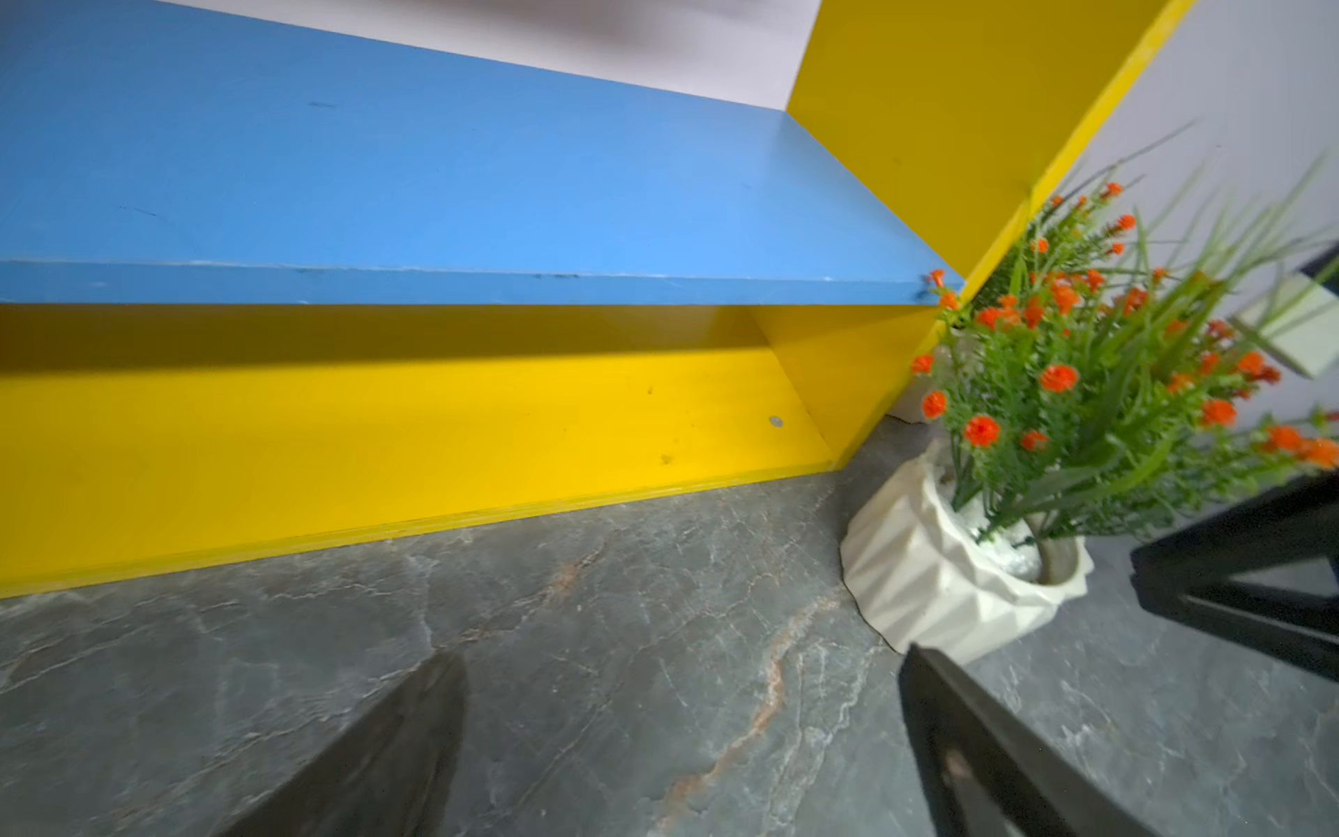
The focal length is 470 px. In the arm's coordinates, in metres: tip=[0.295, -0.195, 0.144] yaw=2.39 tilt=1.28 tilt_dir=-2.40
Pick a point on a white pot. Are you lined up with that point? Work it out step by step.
White pot: pixel (932, 591)
Spot straight below the gripper: (596, 797)
Error right in the image ≈ 0.140 m
Error up in the image ≈ 0.067 m
Image right, in the arm's axes = (cos(yaw), sin(yaw)) = (cos(2.39), sin(2.39)) = (-0.731, 0.683)
Image up, in the arm's axes = (-sin(yaw), cos(yaw)) = (-0.683, -0.731)
Move = error right * image right + error up * image up = 0.140 * (-0.731, 0.683) + 0.067 * (-0.683, -0.731) = (-0.148, 0.047) m
Goal = tip + move = (0.295, -0.195) + (-0.148, 0.047) = (0.147, -0.148) m
Distance to move = sqrt((-0.148)^2 + 0.047^2) = 0.155 m
Lined up (within 0.02 m)? 0.155 >= 0.02, so no
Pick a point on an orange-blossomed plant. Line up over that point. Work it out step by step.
Orange-blossomed plant: pixel (1095, 379)
Spot straight below the gripper: (596, 797)
Error right in the image ≈ 0.165 m
Error up in the image ≈ 0.106 m
Image right, in the arm's axes = (cos(yaw), sin(yaw)) = (cos(2.39), sin(2.39)) = (-0.731, 0.683)
Image up, in the arm's axes = (-sin(yaw), cos(yaw)) = (-0.683, -0.731)
Move = error right * image right + error up * image up = 0.165 * (-0.731, 0.683) + 0.106 * (-0.683, -0.731) = (-0.193, 0.035) m
Goal = tip + move = (0.295, -0.195) + (-0.193, 0.035) = (0.102, -0.160) m
Distance to move = sqrt((-0.193)^2 + 0.035^2) = 0.196 m
Lined up before the move (within 0.02 m)? 0.196 >= 0.02, so no
